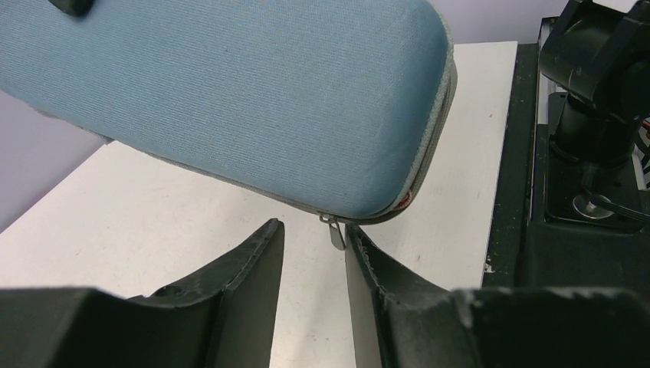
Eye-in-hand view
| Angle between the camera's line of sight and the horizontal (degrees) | 44 |
